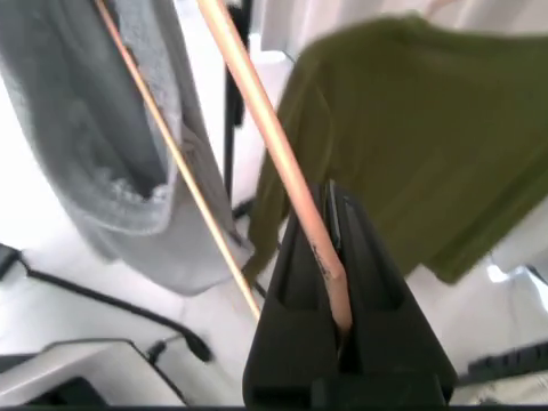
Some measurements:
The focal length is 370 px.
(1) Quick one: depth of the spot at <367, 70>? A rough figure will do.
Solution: About 378 millimeters.
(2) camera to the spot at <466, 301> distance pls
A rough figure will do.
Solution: About 1241 millimeters.
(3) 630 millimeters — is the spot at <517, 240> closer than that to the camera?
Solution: No.
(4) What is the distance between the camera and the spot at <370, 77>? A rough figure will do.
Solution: About 385 millimeters.
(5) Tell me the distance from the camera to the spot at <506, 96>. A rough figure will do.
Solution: About 413 millimeters.
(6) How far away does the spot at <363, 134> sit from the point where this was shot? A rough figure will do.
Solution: About 451 millimeters.
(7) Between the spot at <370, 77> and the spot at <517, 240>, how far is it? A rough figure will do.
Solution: About 1129 millimeters.
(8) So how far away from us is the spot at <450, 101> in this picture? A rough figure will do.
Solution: About 417 millimeters.
